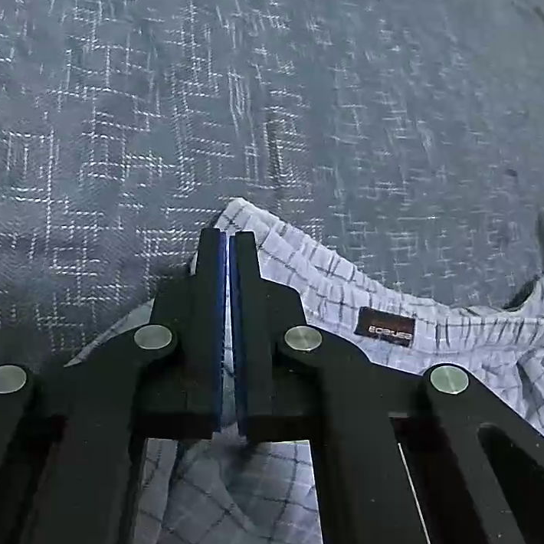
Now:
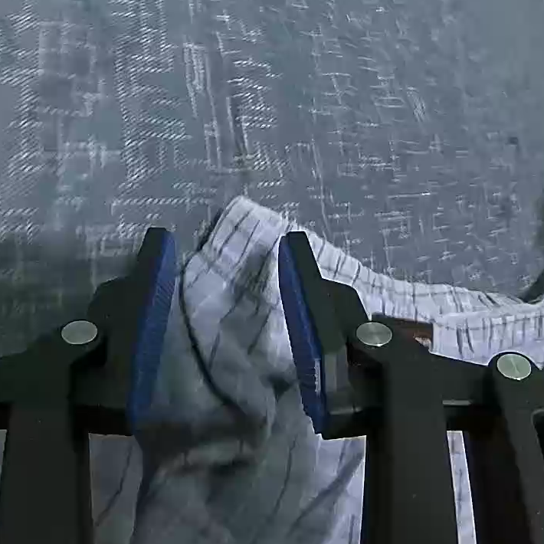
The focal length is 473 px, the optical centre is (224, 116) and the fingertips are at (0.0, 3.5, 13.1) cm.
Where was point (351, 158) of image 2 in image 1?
[367, 183]
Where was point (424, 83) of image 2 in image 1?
[432, 116]
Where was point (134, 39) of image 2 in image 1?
[185, 66]
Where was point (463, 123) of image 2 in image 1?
[466, 155]
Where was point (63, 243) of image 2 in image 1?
[123, 243]
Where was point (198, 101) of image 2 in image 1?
[240, 125]
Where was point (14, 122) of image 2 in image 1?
[83, 133]
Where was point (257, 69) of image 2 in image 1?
[290, 99]
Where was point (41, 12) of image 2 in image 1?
[106, 36]
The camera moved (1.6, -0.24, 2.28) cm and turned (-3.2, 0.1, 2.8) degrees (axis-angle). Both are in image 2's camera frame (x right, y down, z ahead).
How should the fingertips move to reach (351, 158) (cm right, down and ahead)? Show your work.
Match in image 1: (367, 183)
Lens distortion: too large to triangulate
Depth ≈ 20.6 cm
Right of the camera ≈ 5.7 cm
Down from the camera ≈ 1.9 cm
Offset = (right, down, depth) - fingertips = (5.7, 1.9, 20.6) - (0.0, 3.5, 13.1) = (5.7, -1.6, 7.5) cm
Between the fingers? no
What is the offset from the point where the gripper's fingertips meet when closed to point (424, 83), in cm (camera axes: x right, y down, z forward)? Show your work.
Match in image 1: (432, 116)
Lens distortion: too large to triangulate
Depth ≈ 26.5 cm
Right of the camera ≈ 12.0 cm
Down from the camera ≈ -2.0 cm
Offset = (right, down, depth) - fingertips = (12.0, -2.0, 26.5) - (0.0, 3.5, 13.1) = (12.0, -5.5, 13.4) cm
Between the fingers? no
